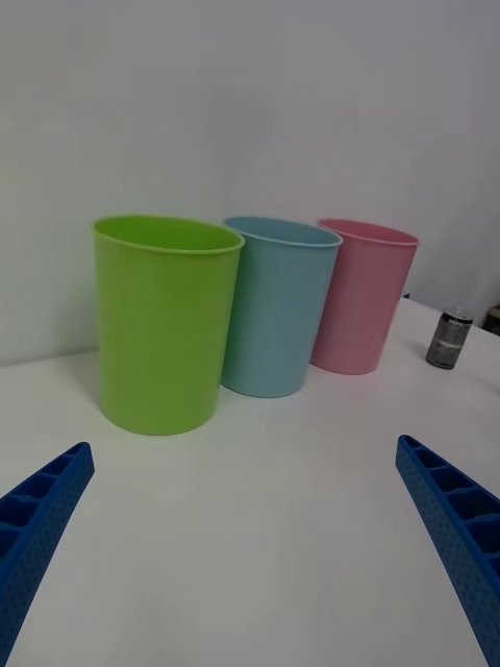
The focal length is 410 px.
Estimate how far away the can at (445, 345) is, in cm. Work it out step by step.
True size ≈ 10.6 cm
Edge pixels: (437, 366), (461, 309)
Size in the image = √((461 − 437)² + (366 − 309)²) = 62 px
Distance = focal length × true size ÷ size in the image = 410 × 10.6 ÷ 62 = 70.1 cm
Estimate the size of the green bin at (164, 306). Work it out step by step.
True size ≈ 25.5 cm
Edge pixels: (168, 218), (168, 434)
Size in the image = 434 − 218 = 216 px
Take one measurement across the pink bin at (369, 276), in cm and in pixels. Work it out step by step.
True size ≈ 25.3 cm
Edge pixels: (361, 373), (368, 223)
Size in the image = √((368 − 361)² + (373 − 223)²) = 150 px
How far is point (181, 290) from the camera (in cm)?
38.5
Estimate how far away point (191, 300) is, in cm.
39.6
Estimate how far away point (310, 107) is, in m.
0.628
